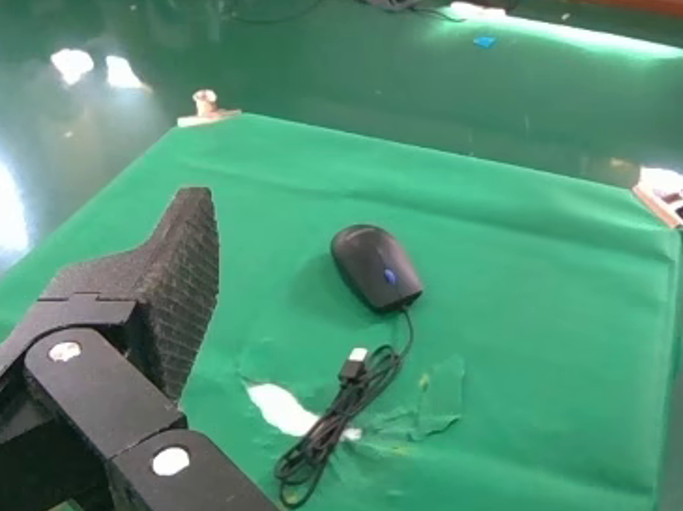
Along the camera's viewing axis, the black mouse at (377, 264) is 27.7in out.
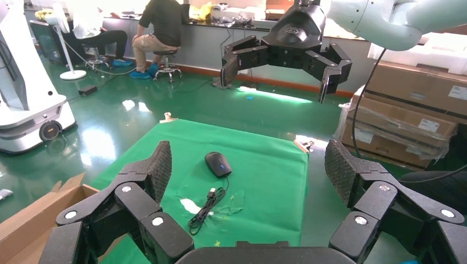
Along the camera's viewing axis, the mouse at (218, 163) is 27.9in out.
